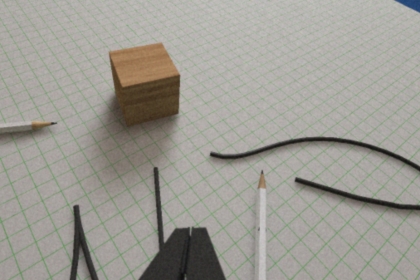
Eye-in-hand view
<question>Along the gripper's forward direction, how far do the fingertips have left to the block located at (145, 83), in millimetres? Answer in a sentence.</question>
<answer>For the fingertips to be even with the block located at (145, 83), the arm must advance 103 mm.</answer>
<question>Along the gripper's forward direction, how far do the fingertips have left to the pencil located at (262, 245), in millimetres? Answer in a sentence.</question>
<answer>For the fingertips to be even with the pencil located at (262, 245), the arm must advance 56 mm.</answer>
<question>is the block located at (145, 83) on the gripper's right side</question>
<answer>no</answer>
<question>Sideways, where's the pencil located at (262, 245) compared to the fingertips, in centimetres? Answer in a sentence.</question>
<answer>For the fingers to line up with the pencil located at (262, 245), the hand should shift 4.2 cm right.</answer>
